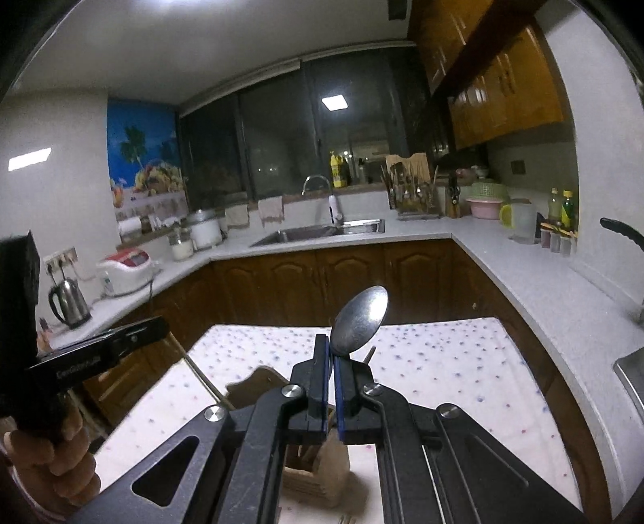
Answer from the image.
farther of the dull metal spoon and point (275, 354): point (275, 354)
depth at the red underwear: not found
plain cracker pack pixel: not in frame
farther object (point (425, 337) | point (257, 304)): point (257, 304)
